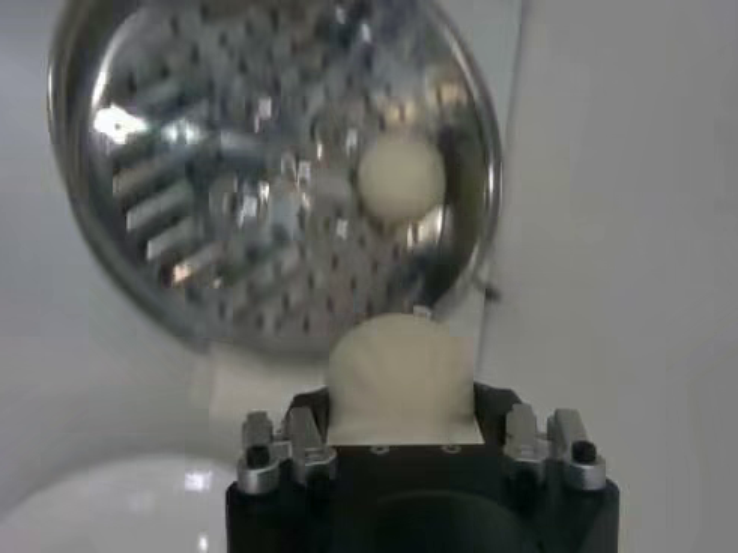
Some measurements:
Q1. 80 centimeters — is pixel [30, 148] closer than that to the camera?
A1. Yes.

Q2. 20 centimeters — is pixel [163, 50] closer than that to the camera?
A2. No.

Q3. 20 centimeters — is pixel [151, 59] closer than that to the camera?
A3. No.

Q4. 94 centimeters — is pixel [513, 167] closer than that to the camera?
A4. Yes.

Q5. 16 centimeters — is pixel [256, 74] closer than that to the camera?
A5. No.

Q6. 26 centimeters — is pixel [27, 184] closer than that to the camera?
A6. No.

